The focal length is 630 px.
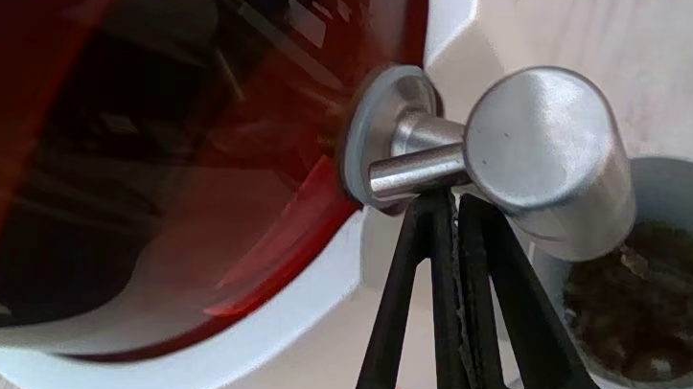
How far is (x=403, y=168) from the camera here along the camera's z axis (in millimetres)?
127

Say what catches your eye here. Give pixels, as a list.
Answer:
- cup [663, 283]
- dispenser tap [548, 159]

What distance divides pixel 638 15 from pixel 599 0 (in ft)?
0.089

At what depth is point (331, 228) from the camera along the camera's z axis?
0.490 feet

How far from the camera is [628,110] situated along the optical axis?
37.4cm

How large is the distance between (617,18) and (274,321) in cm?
33.1

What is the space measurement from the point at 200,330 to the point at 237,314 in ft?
0.035

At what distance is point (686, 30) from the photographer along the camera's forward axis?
0.367 metres

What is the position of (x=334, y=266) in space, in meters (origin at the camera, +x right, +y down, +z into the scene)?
(-0.002, 0.017, 0.146)

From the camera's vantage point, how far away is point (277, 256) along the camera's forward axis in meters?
0.152

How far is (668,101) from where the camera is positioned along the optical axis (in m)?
0.368

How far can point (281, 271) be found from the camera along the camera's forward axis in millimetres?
152

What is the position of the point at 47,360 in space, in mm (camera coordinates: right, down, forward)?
(-80, 45, 171)

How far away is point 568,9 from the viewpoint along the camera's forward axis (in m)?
0.400
